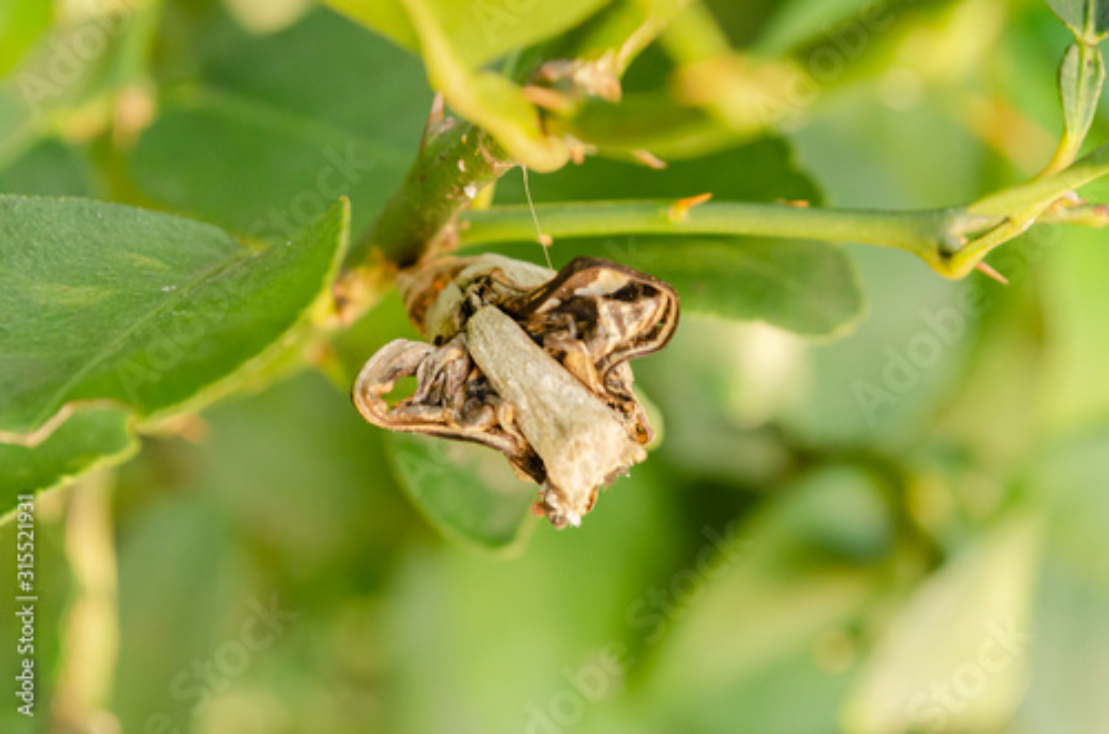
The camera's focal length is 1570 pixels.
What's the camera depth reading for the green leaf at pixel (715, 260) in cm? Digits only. 14.0
